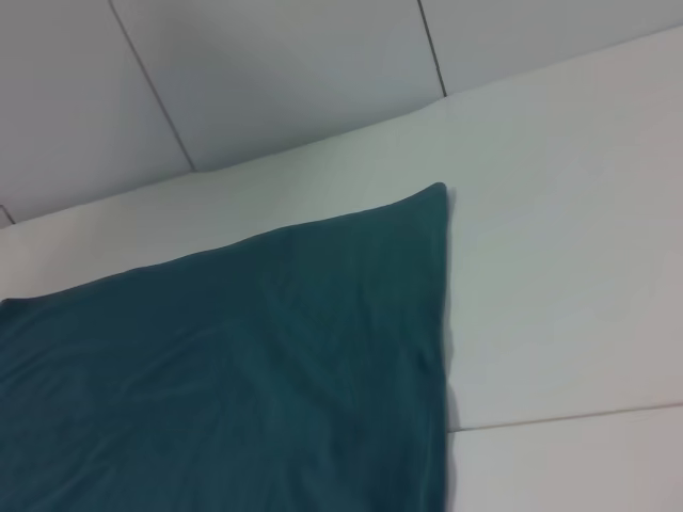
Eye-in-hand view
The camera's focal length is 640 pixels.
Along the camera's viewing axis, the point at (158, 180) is 0.995 metres out.
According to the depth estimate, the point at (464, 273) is 0.486 metres from the camera.
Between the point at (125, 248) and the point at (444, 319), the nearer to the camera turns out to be the point at (444, 319).
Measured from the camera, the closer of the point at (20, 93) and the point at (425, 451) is the point at (425, 451).
